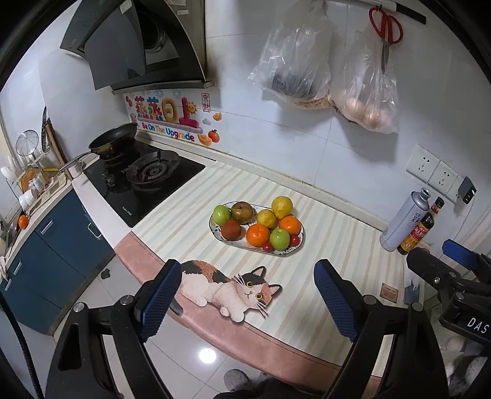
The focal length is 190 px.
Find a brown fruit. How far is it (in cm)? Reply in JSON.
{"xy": [230, 229], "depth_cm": 49.6}
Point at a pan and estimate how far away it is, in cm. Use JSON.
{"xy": [113, 141], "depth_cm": 71.6}
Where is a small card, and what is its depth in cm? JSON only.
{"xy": [389, 292], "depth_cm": 40.0}
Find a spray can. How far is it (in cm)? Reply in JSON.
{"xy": [389, 236], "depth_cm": 47.7}
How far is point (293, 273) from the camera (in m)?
0.47
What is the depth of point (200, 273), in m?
0.46
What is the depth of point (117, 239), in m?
0.52
